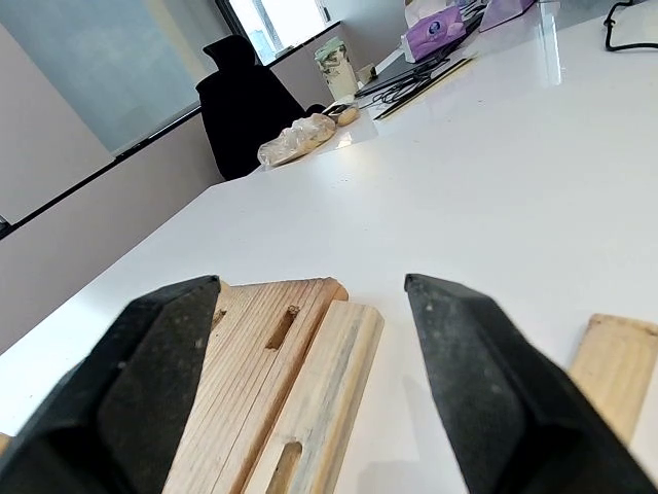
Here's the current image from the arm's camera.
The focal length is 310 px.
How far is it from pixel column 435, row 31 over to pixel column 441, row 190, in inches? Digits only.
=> 24.0
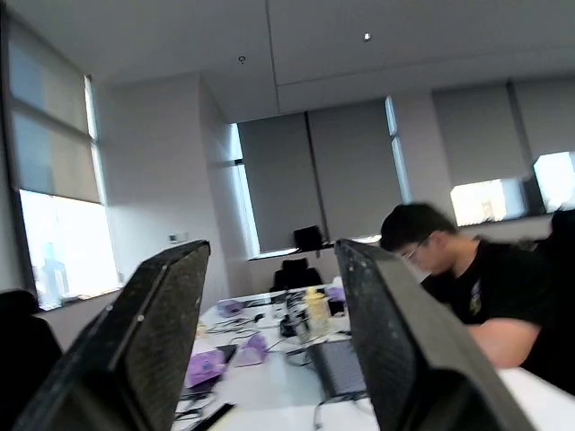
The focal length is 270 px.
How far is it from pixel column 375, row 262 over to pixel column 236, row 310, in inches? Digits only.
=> 60.7
